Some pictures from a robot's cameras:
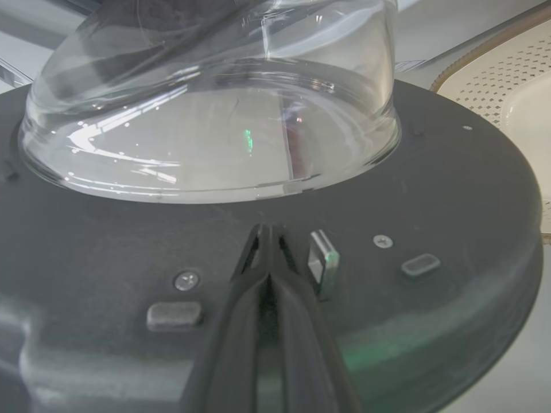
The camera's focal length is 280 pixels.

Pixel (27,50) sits 10.9 inches from the camera.
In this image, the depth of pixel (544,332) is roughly 14.6 inches.
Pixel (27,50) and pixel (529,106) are 22.5 inches apart.
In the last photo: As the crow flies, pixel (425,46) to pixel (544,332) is 16.5 inches.
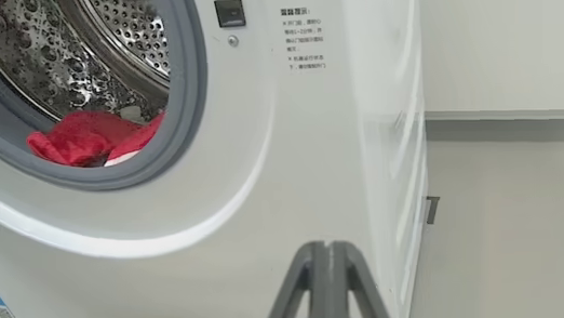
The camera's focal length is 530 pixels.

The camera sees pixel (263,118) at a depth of 17.8 inches.
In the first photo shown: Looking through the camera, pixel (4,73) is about 12.9 inches away.
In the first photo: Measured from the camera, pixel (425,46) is 15.8 inches away.
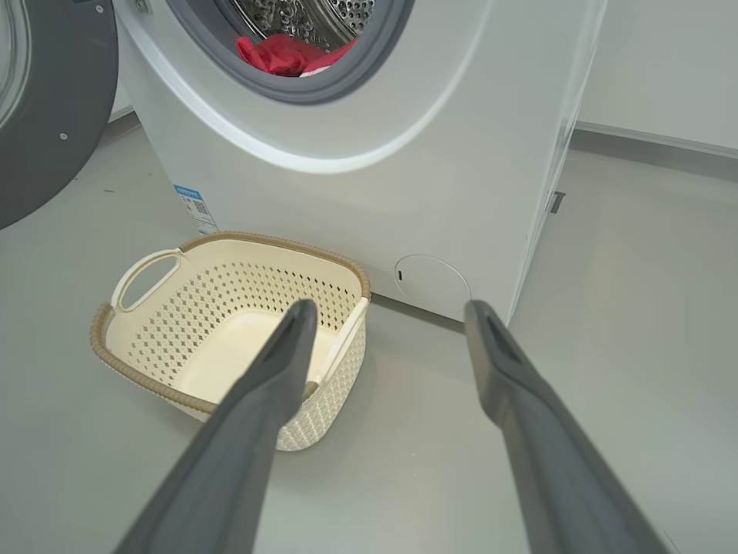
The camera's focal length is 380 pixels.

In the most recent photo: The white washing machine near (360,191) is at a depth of 17.9 inches.
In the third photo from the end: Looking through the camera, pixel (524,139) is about 14.9 inches away.
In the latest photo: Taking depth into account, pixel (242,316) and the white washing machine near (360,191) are 10.8 inches apart.
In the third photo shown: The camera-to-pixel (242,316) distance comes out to 22.7 inches.
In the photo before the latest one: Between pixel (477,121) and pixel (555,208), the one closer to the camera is pixel (555,208).
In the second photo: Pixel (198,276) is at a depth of 21.6 inches.
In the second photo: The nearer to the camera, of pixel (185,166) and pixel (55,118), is pixel (185,166).
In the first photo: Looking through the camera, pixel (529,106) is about 14.1 inches away.
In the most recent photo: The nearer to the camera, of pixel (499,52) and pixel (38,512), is pixel (499,52).
